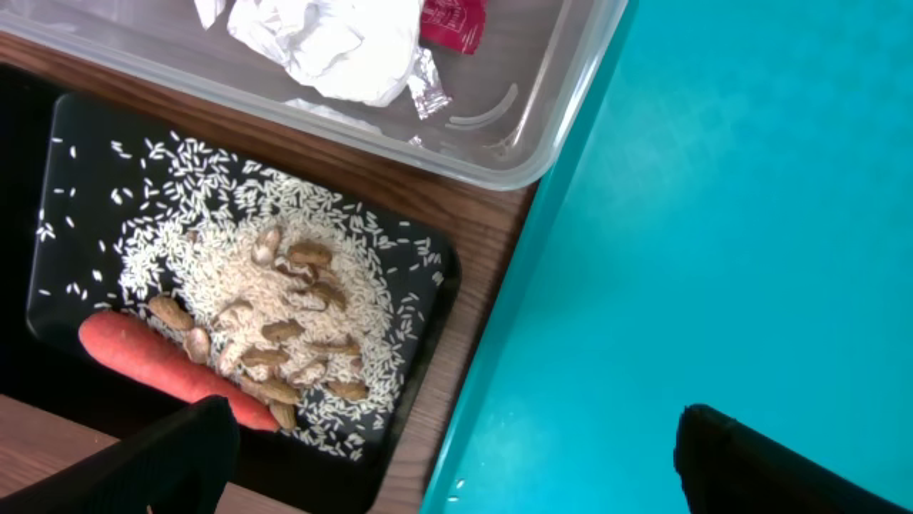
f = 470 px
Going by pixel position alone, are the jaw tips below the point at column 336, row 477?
No.
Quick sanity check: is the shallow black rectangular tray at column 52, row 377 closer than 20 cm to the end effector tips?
No.
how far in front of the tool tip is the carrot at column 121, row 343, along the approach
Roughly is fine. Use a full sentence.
For the fingertips to be even with the carrot, the arm must advance 16 cm.
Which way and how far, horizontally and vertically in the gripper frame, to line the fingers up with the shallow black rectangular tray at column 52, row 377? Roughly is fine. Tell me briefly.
Go 26 cm to the left and 13 cm down.
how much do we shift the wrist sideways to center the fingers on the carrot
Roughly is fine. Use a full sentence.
The left-right offset of the carrot with respect to the end effector is 20 cm to the left.
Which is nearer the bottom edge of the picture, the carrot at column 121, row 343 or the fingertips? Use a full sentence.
The fingertips are closer to the bottom edge than the carrot at column 121, row 343.
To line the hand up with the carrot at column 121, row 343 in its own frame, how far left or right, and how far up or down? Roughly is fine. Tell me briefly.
It's 20 cm to the left and 10 cm down.
